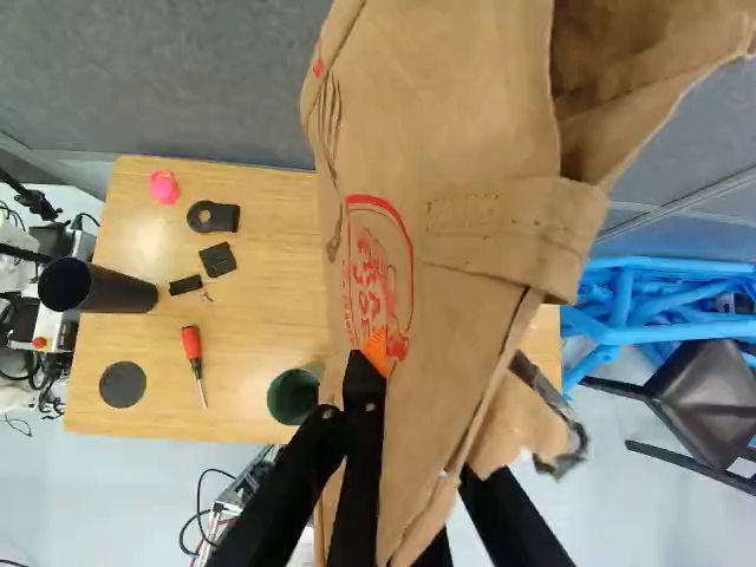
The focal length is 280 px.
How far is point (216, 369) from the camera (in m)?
0.596
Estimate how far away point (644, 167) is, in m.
0.625
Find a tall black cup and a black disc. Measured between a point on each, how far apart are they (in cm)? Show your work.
Tall black cup: at (72, 284), depth ~ 48.3 cm
Black disc: at (124, 380), depth ~ 57.6 cm
Difference across the image ~ 19.8 cm
Depth difference = 57.6 - 48.3 = 9.3 cm
Distance = sqrt(difference across the image**2 + depth difference**2) = sqrt(19.8**2 + 9.3**2) = 21.9 cm
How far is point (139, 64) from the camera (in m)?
0.438
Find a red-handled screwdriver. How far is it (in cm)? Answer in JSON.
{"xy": [190, 333], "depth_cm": 57.6}
